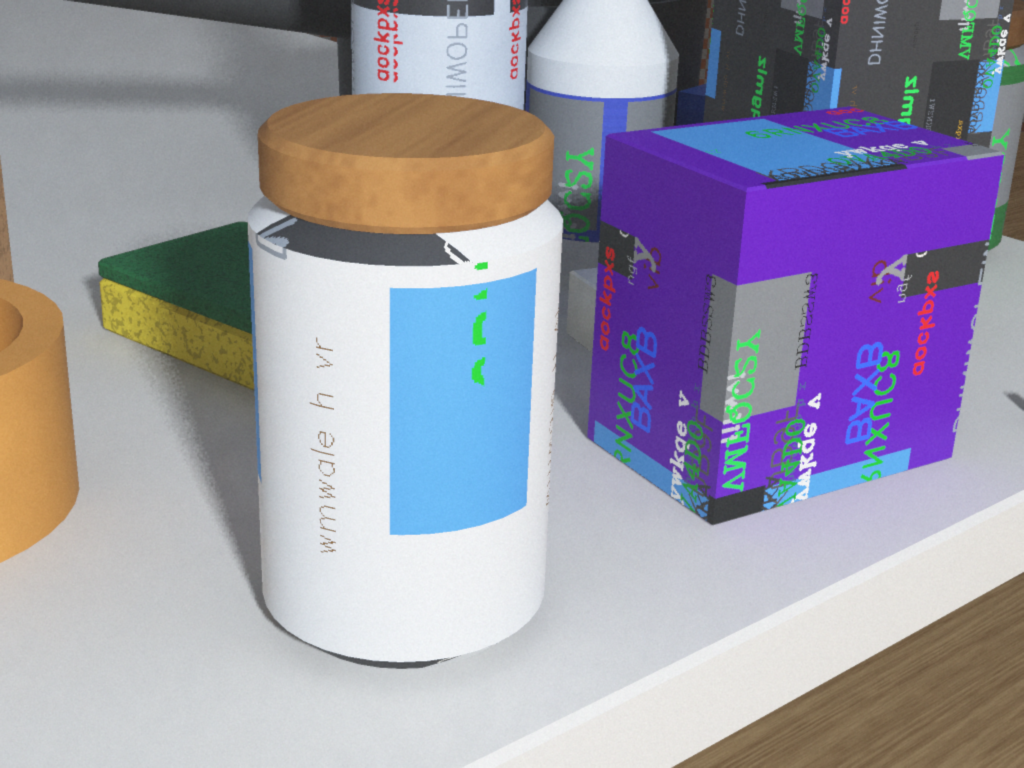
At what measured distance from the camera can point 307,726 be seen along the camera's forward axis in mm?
300

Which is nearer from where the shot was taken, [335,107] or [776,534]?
[335,107]

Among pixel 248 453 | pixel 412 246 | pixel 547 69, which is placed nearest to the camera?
pixel 412 246

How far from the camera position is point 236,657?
12.68 inches

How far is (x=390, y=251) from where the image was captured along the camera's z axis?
0.911 feet

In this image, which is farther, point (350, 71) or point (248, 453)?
point (350, 71)

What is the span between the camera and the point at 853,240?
1.223ft

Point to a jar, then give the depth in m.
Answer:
(404, 372), 0.285 m

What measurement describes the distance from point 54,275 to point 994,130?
371mm

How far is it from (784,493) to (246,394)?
171 millimetres

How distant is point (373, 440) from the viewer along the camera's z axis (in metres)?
0.291

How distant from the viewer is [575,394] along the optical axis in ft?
1.516

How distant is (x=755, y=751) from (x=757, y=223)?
99.3 cm

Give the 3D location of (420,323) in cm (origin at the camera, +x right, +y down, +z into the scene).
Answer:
(-1.8, -1.2, 28.1)

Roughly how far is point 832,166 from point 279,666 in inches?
7.31

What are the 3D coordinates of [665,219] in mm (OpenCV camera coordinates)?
(40, -43, 378)

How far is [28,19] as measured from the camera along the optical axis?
104.9 cm

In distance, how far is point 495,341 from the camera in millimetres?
290
